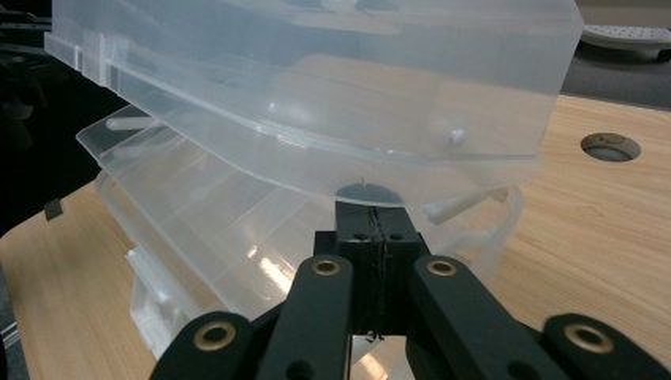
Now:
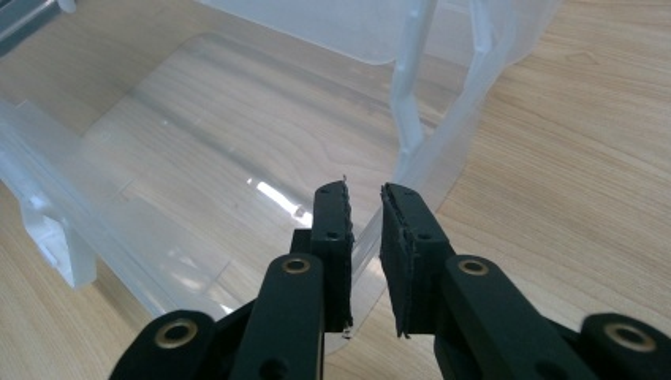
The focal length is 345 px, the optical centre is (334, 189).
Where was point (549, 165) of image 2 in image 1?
[568, 301]
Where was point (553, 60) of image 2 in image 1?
[565, 210]
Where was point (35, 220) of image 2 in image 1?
[138, 306]
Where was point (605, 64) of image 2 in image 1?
[610, 217]
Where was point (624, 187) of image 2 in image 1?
[639, 329]
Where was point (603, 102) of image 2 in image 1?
[612, 249]
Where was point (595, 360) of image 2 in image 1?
on the gripper
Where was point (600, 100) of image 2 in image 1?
[609, 247]
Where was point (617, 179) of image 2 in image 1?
[632, 321]
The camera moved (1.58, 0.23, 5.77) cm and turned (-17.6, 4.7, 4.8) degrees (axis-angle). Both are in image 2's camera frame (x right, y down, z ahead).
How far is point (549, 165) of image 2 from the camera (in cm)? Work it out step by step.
Match in image 1: (568, 301)
Lens distortion: small
With the camera's turn undone = (568, 301) rotated by (17.6, -4.7, -4.8) degrees = (524, 172)
Disparity in x = 524 - 549 = -25 px
Pixels from centre = 524 - 334 = 190 px
Depth = (focal length · move right - pixels from centre · move ahead) / disparity = (345 · 1.58 - 190 · 5.77) / (-25) = (545.1 - 1096.3) / (-25) = -551.2 / (-25) = 22.0 cm
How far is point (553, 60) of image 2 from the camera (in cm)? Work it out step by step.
Match in image 1: (565, 210)
Lens distortion: small
With the camera's turn undone = (565, 210) rotated by (17.6, -4.7, -4.8) degrees = (530, 86)
Disparity in y = 86 - 60 = 26 px
Pixels from centre = 86 - 189 = -103 px
Depth = (focal length · move down - pixels from centre · move ahead) / disparity = (345 · 0.23 - (-103) · 5.77) / 26 = (79.35 - (-594.31)) / 26 = 673.66 / 26 = 25.9 cm
